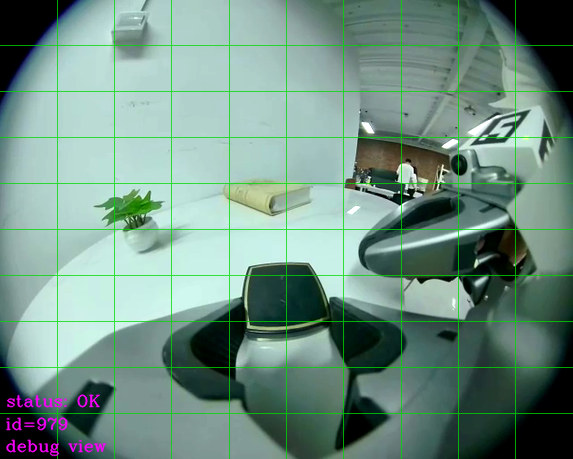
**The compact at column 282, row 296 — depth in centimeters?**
around 10.3 centimeters

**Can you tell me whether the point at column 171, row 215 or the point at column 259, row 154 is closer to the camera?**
the point at column 171, row 215

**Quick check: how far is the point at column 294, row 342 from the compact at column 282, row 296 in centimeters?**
around 3.7 centimeters

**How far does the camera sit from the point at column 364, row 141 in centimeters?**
around 372.7 centimeters

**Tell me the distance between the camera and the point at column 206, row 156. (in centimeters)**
around 37.0 centimeters

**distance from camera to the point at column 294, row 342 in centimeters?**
around 8.8 centimeters

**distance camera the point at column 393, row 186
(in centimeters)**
around 249.9 centimeters

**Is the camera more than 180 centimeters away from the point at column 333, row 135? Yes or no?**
no

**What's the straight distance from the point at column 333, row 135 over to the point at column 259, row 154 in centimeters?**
around 75.4 centimeters

